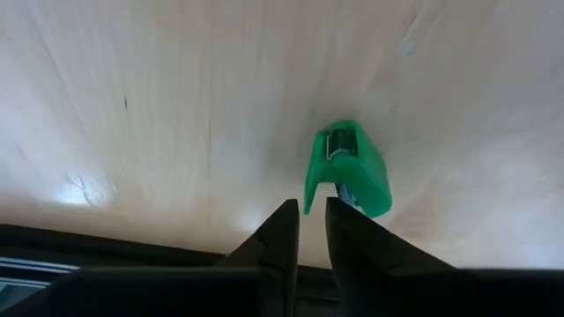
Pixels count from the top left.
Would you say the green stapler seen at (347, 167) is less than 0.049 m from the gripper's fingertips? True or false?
True.

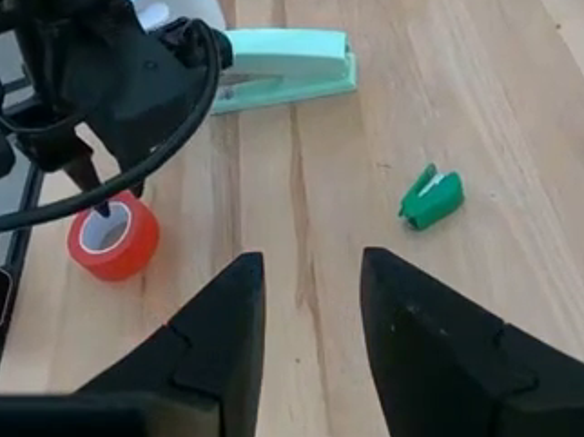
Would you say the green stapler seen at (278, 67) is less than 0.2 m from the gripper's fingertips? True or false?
False.

